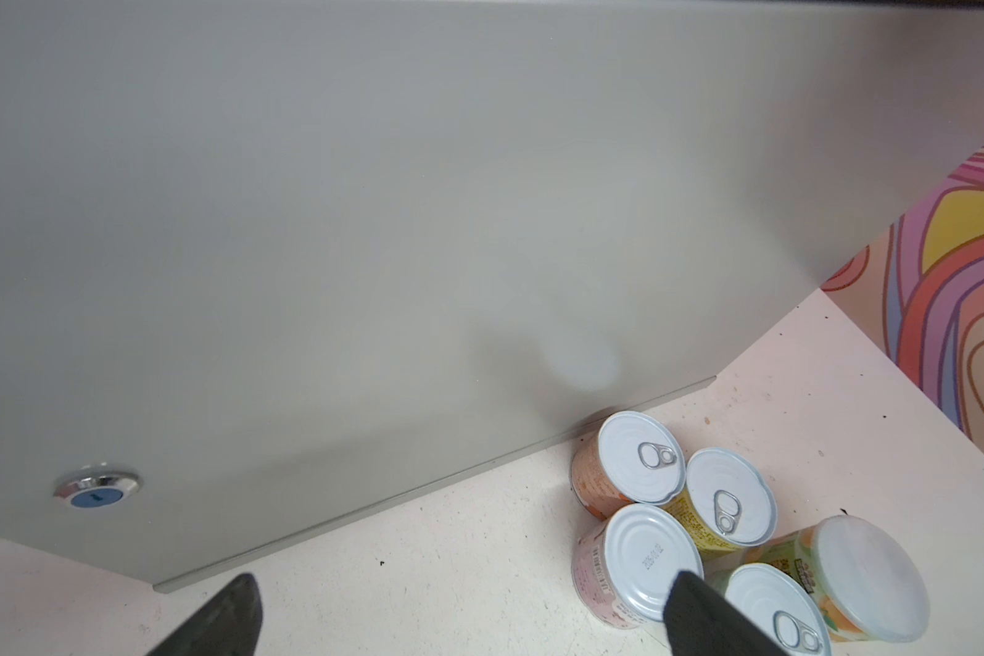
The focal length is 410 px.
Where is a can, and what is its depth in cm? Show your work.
Pixel: (629, 559)
Endpoints: (587, 606), (684, 528)
Size in the image = sqrt((684 - 587)^2 + (606 - 528)^2) = 124 px
Physical size: about 9.2 cm
Distance from the camera = focal length * physical size / size in the image = 410 * 9.2 / 124 = 30.4 cm
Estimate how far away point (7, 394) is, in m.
0.115
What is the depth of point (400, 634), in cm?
30.3
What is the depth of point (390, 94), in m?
0.092
